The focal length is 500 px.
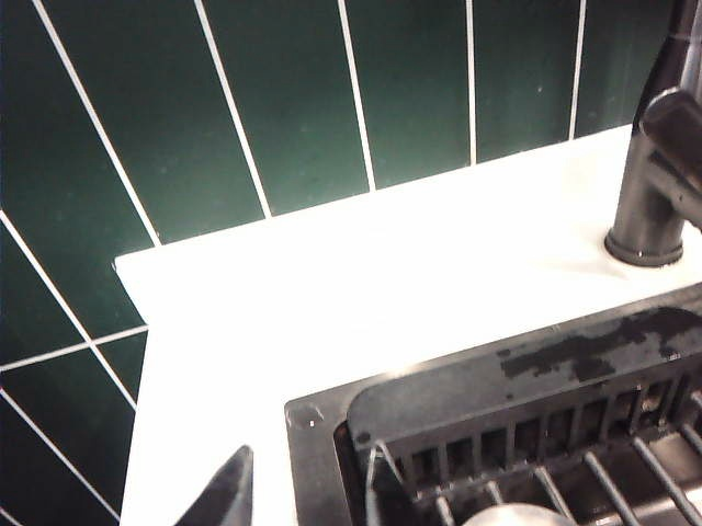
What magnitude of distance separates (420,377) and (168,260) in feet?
0.63

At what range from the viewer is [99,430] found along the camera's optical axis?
16.80 inches

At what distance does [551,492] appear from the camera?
0.29m

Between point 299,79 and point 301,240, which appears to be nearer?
point 299,79

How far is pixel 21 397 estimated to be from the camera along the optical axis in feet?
1.28

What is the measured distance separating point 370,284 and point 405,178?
0.272 feet

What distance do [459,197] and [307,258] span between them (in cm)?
12.2

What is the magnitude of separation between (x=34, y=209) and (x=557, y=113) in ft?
1.18

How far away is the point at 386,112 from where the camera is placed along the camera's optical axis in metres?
0.33

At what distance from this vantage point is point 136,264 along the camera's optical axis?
346 millimetres

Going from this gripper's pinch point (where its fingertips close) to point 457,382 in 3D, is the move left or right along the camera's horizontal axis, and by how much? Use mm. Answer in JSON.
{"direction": "right", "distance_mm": 63}

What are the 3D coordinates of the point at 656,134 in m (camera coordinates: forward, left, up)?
(0.217, -0.128, 0.057)

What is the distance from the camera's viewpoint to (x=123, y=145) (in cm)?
30.4

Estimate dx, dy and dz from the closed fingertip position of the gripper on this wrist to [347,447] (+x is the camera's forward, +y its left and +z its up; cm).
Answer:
(17.0, -0.2, -5.9)

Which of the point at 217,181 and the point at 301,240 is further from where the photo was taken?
the point at 301,240

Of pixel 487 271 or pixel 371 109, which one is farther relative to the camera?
pixel 487 271

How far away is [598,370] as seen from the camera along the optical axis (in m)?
0.27

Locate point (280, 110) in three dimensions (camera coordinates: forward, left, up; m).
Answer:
(0.315, 0.051, 0.098)

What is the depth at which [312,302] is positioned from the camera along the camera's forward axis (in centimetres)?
36.6

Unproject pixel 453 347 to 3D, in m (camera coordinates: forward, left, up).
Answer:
(0.309, -0.058, -0.052)

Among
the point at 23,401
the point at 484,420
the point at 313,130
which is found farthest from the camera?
the point at 23,401

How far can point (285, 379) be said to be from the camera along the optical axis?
0.31m

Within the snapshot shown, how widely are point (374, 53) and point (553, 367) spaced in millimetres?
214

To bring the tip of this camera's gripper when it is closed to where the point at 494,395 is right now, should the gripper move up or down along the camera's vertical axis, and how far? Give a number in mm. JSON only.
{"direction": "down", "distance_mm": 32}

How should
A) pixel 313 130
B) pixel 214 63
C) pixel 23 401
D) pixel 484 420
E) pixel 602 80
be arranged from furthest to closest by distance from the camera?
pixel 23 401, pixel 602 80, pixel 313 130, pixel 214 63, pixel 484 420

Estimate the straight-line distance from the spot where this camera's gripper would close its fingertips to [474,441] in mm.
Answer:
201

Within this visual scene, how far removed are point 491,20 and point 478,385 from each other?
0.23 m
